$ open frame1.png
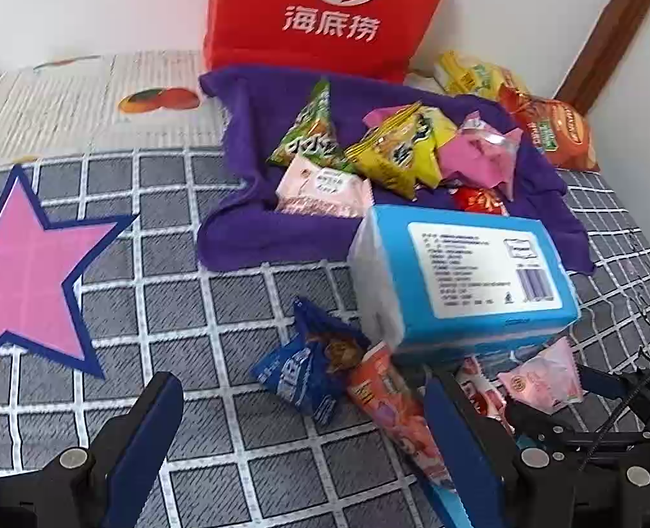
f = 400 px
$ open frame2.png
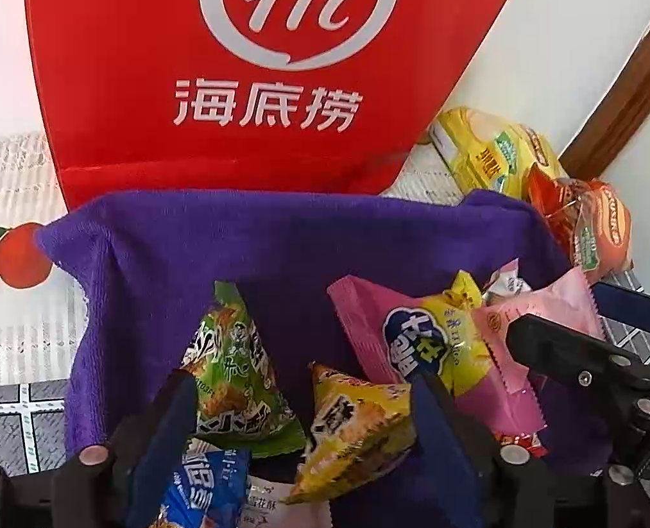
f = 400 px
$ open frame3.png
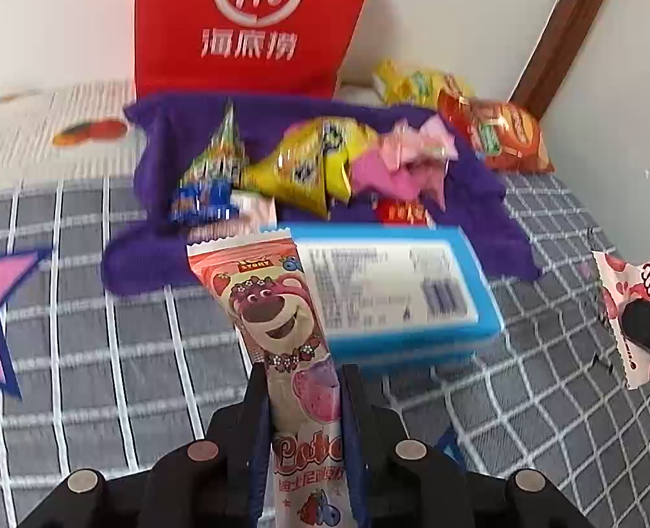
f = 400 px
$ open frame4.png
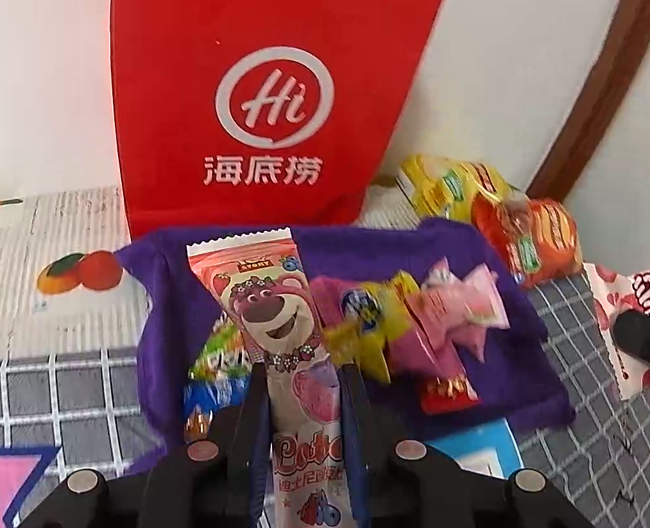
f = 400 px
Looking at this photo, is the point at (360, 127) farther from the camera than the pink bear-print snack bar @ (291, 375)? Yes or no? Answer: Yes.
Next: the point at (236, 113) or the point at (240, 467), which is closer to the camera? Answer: The point at (240, 467) is the nearer one.
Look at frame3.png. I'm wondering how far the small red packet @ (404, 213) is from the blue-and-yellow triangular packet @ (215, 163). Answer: It comes to 16.4 cm.
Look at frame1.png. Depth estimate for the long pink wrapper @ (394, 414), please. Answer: Roughly 20.3 cm from the viewpoint.
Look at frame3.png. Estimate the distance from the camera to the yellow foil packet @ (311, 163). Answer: Roughly 28.9 cm.
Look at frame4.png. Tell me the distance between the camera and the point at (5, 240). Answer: About 29.5 cm from the camera.
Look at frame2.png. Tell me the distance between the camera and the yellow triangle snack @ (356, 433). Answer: 12.9 cm.
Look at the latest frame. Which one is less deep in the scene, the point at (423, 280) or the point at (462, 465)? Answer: The point at (462, 465) is nearer the lens.
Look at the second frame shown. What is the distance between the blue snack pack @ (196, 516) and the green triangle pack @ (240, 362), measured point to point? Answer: About 6.2 cm, straight-line.
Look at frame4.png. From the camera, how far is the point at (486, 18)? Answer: Roughly 39.0 cm.
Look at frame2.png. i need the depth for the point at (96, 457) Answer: Its depth is about 6.6 cm.
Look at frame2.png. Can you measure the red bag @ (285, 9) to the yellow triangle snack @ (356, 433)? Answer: Looks like 16.7 cm.
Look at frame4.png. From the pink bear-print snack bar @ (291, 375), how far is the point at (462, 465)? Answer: That's roughly 17.1 cm.
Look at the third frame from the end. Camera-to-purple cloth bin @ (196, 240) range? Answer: It's about 20.9 cm away.
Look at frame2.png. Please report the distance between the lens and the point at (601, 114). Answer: I'd estimate 48.8 cm.
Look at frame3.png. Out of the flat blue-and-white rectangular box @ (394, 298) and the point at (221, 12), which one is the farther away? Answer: The point at (221, 12), I'd say.
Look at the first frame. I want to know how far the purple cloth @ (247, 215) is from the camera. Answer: Close to 23.8 cm.
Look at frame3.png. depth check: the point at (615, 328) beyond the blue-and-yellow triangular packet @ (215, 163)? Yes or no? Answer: No.
